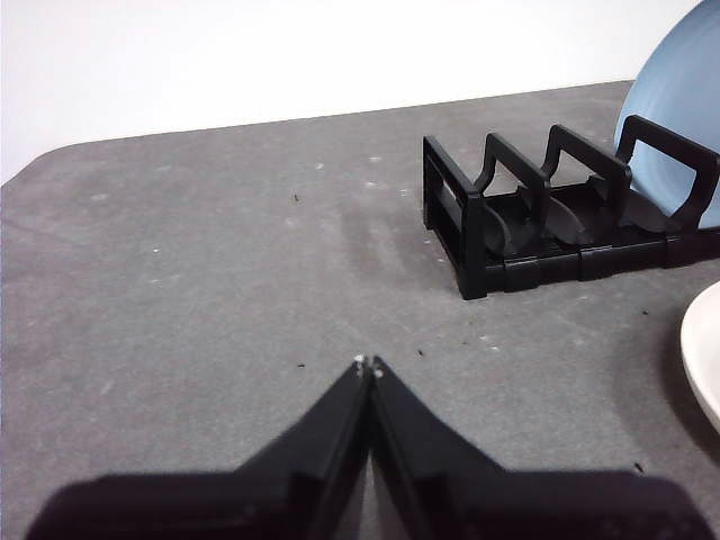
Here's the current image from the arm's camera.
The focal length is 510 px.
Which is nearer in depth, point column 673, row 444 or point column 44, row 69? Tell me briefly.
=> Looks like point column 673, row 444.
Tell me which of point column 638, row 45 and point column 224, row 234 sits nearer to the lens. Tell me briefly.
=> Point column 224, row 234 is nearer.
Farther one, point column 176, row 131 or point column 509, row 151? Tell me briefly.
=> It would be point column 176, row 131.
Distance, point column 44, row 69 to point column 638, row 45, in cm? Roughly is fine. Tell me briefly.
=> roughly 84 cm
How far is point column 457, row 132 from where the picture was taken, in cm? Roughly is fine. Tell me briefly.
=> Point column 457, row 132 sits about 64 cm away.
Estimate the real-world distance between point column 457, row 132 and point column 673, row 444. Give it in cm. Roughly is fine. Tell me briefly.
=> Just about 48 cm.
